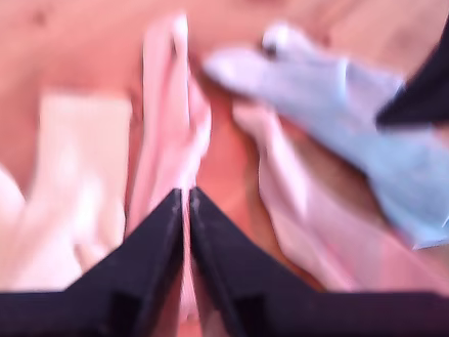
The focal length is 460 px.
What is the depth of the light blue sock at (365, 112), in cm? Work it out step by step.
Real size ≈ 8.9 cm
Edge pixels: (334, 151), (397, 76)
Size in the image = √((397 − 334)² + (151 − 76)²) = 98 px
Depth = focal length × real size ÷ size in the image = 460 × 8.9 ÷ 98 = 41.8 cm
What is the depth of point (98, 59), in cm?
40.2
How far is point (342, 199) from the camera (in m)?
0.377
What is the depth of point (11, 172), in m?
0.336
